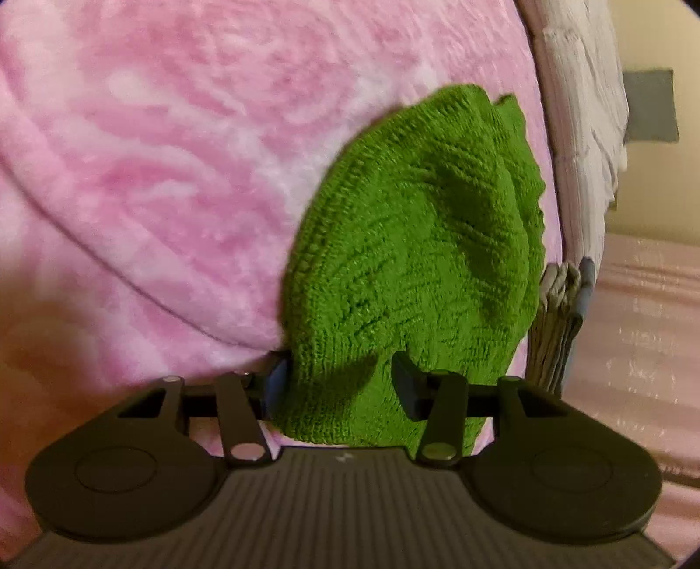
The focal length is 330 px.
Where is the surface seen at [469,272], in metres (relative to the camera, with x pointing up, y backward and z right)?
(0.005, -0.278, 0.114)

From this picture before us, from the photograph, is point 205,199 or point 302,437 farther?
point 302,437

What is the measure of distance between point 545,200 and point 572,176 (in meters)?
0.143

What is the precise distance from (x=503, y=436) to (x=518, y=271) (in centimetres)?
25.4

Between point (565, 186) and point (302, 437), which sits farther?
point (565, 186)

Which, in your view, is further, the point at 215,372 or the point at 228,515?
the point at 215,372

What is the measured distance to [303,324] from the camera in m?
0.147

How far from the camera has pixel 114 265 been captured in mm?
91

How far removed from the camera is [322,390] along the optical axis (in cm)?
15.0

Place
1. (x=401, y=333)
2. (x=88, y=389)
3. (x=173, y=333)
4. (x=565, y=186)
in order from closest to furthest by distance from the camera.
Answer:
(x=88, y=389), (x=173, y=333), (x=401, y=333), (x=565, y=186)

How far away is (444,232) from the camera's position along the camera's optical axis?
24.4cm

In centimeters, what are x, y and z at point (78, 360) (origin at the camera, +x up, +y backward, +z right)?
(-2.8, -8.1, -8.9)

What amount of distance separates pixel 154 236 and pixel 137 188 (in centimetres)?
1.9

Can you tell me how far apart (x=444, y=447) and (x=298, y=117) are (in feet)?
0.493

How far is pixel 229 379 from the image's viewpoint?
0.097 meters

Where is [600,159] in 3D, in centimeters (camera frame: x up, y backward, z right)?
(40.0, -78.9, 86.5)

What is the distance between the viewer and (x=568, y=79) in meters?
0.472

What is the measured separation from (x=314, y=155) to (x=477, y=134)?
11.1 centimetres

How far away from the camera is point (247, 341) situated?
13.7 centimetres

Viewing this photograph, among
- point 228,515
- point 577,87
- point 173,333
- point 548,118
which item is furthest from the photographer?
point 548,118

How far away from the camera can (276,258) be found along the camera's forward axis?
0.483 ft

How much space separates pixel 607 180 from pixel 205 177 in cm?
131.6

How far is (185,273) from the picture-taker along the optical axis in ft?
0.370
